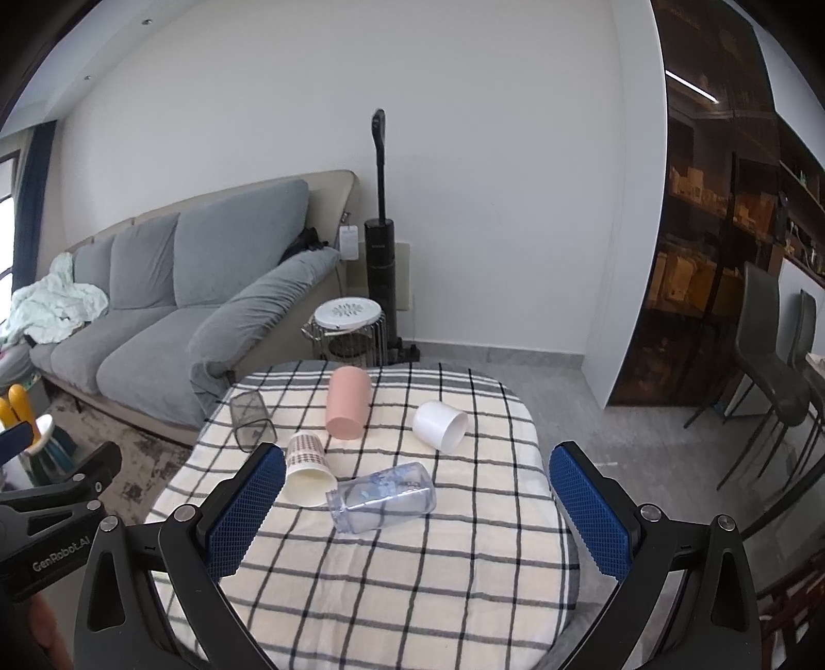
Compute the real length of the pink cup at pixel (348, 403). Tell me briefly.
Approximately 12.7 centimetres.
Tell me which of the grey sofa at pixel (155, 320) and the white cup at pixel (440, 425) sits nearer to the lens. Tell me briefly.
Should be the white cup.
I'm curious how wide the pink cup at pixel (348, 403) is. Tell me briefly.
7.1 centimetres wide.
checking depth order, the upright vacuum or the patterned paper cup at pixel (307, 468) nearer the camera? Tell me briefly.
The patterned paper cup.
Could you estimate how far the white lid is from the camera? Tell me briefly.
I'd say 77.7 centimetres.
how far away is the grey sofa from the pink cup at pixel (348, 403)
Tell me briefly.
The distance is about 134.2 centimetres.
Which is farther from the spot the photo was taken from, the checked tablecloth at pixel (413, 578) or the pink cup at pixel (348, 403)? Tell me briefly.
The pink cup is farther.
